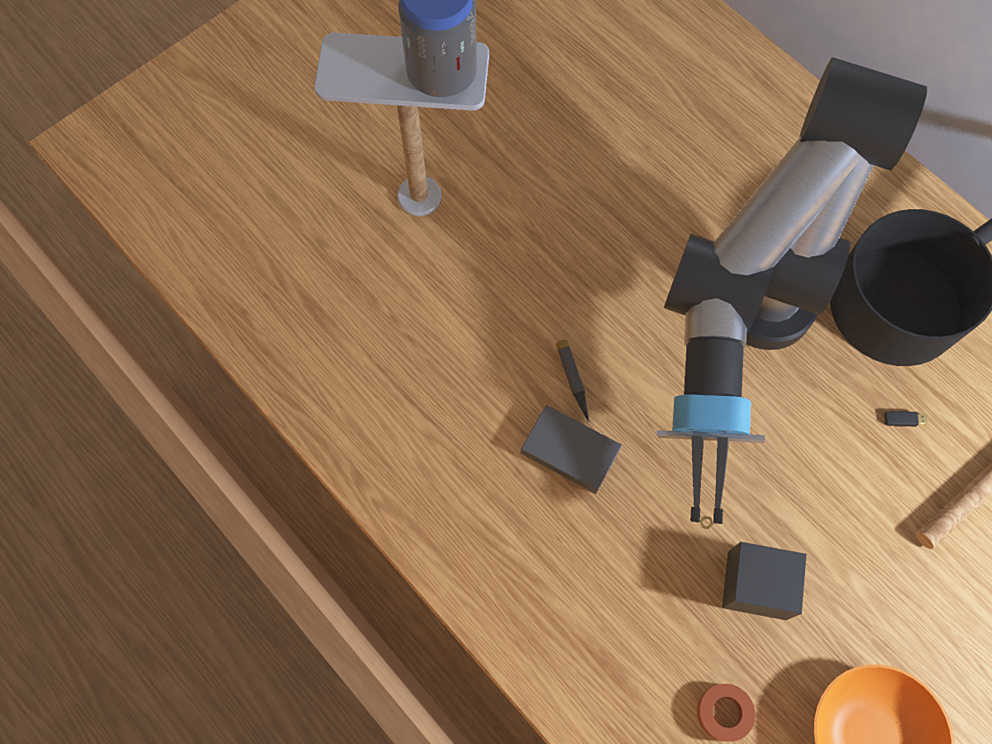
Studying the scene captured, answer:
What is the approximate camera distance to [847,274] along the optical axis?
1187 millimetres

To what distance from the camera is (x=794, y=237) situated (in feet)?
3.505

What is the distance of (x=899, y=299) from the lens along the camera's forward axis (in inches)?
49.30

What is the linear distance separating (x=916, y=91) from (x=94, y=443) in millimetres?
1735

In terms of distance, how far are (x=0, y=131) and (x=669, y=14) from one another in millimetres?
1715

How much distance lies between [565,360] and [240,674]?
1104 mm

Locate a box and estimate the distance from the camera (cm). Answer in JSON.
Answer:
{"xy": [765, 581], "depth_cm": 107.0}

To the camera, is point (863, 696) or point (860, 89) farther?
point (863, 696)

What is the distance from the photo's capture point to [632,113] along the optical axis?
135.3 centimetres

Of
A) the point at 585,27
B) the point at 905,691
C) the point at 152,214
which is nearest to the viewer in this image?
the point at 905,691

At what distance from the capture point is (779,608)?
1.060 meters

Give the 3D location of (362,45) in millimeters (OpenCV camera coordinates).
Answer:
(-144, -352, 1066)

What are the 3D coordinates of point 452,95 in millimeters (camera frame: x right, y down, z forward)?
(-45, -289, 1037)

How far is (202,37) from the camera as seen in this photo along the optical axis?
139.5 cm

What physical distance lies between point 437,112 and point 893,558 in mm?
811

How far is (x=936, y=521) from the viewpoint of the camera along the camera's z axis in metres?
1.135

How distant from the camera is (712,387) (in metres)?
1.068
